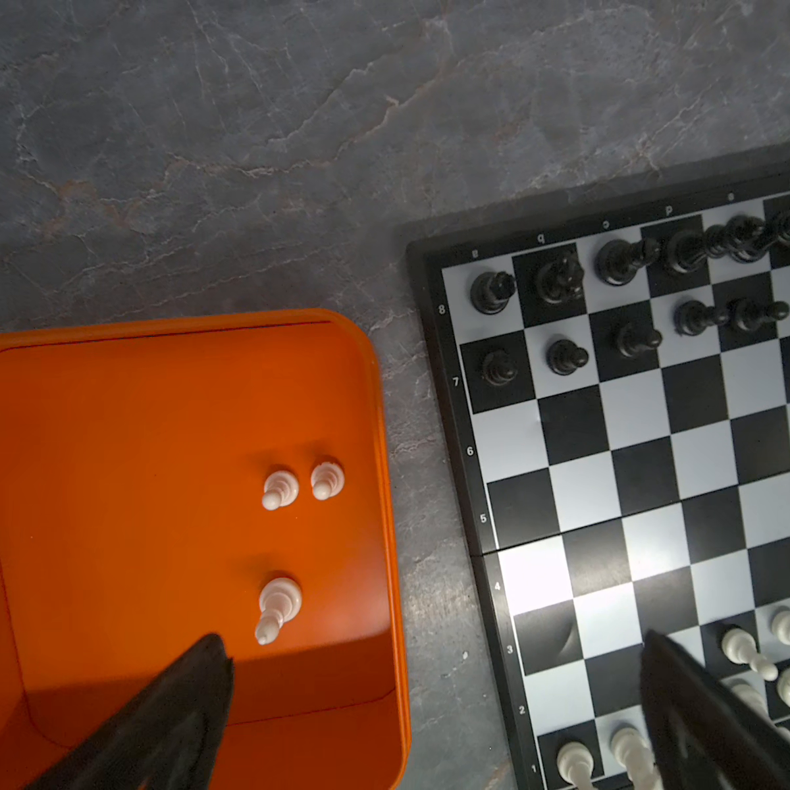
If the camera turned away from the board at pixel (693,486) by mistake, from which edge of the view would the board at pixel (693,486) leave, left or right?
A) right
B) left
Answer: A
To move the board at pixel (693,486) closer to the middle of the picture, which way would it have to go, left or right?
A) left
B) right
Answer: A
